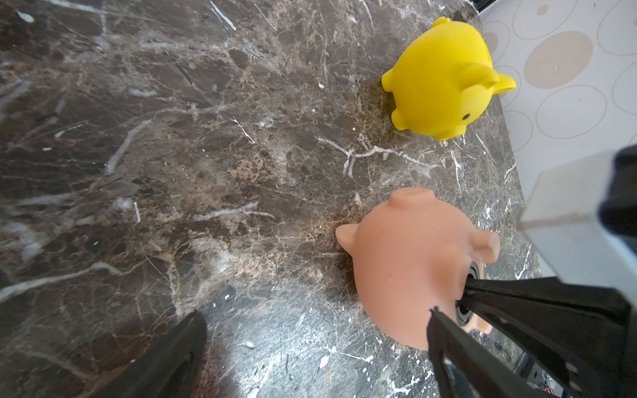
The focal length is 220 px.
Should the jaws be shifted right to match up with the peach-pink plastic piggy bank seen at (x=416, y=246)? Yes or no?
=> yes
How long is a straight line from the fingertips to the yellow plastic piggy bank seen at (x=443, y=80)? Report lengths in inches. Answer in a sentence.
=> The yellow plastic piggy bank seen at (x=443, y=80) is located 10.0 inches from the end effector's fingertips.
Distance from the jaw tips to the peach-pink plastic piggy bank seen at (x=416, y=246) along the approach axis? Report lengths in inches. Answer in a sentence.
=> The forward distance from the fingertips along the gripper's pointing direction to the peach-pink plastic piggy bank seen at (x=416, y=246) is 2.5 inches.
